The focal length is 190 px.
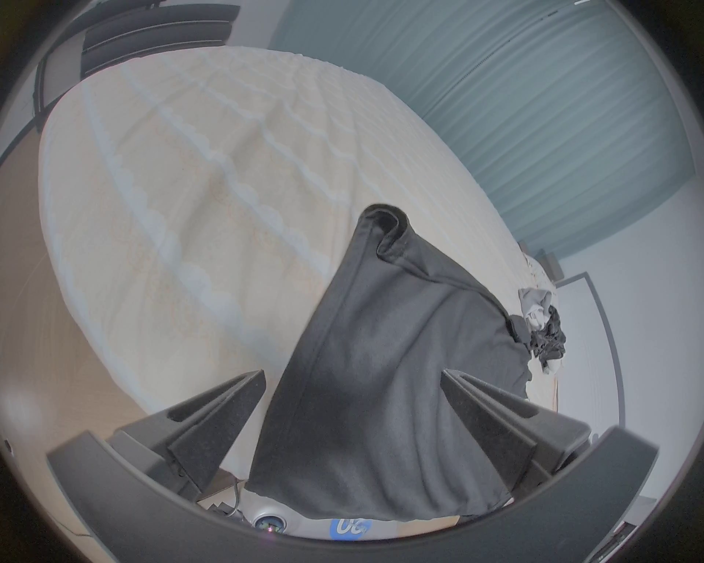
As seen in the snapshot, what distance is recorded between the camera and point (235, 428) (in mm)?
60

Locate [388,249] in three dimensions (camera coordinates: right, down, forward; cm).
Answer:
(3.8, -3.2, 18.9)

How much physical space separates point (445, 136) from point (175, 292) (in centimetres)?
170.8

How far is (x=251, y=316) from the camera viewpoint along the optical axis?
0.361ft

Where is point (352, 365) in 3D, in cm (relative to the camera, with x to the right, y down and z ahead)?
(0.1, 6.0, 12.8)

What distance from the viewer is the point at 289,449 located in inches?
3.48

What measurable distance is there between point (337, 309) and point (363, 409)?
7.6 cm

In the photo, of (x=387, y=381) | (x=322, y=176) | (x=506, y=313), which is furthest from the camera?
(x=506, y=313)

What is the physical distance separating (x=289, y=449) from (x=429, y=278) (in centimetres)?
21.5

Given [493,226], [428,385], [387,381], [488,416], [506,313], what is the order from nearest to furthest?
[488,416], [387,381], [428,385], [506,313], [493,226]

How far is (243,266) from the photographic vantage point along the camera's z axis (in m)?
0.117

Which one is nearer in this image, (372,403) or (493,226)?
(372,403)

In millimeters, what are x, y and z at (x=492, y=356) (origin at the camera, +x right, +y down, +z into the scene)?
(238, 126, 260)

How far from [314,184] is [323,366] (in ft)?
0.549

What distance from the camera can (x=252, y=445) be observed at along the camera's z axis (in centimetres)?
8.1

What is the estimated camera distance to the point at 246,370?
0.097 metres

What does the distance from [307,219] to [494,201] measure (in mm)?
1738

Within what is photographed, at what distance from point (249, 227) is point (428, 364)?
0.199 m

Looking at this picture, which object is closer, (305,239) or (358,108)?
(305,239)

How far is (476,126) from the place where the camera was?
3.144 feet

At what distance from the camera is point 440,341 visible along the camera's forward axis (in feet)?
0.628

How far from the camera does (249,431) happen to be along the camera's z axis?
84mm
